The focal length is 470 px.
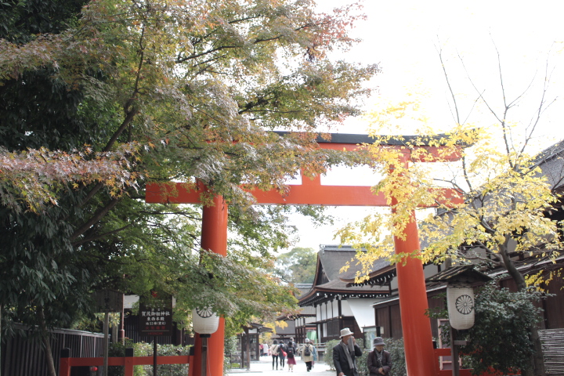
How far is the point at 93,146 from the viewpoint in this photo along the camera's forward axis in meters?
6.84

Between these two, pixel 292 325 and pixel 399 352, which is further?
pixel 292 325

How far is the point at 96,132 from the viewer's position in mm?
7008

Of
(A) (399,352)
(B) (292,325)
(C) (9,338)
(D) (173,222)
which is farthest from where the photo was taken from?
(B) (292,325)

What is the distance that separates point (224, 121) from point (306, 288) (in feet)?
133

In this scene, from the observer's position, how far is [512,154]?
6.98m

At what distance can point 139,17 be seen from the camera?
5.16 metres

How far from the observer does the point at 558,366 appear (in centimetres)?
757

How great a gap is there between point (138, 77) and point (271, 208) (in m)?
6.93

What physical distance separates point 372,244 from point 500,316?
2.55 metres

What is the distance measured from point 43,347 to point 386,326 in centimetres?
1218

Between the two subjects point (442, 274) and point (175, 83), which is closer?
point (175, 83)

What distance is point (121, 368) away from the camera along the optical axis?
10727 millimetres

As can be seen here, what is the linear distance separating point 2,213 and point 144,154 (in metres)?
1.83

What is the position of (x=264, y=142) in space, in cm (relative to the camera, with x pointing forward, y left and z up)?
(727, 27, 71)

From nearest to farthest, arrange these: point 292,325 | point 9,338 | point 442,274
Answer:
point 9,338 → point 442,274 → point 292,325

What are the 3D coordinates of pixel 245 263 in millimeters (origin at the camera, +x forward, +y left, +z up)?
(10555, 822, -1705)

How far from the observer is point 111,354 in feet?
37.5

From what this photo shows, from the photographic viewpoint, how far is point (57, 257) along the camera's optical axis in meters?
6.54

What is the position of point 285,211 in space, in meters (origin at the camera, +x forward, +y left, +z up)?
(12.49, -0.09, -0.62)

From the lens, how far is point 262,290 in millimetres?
7238

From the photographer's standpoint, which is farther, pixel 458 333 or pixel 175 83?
pixel 458 333

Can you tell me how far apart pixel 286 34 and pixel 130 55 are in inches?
95.3
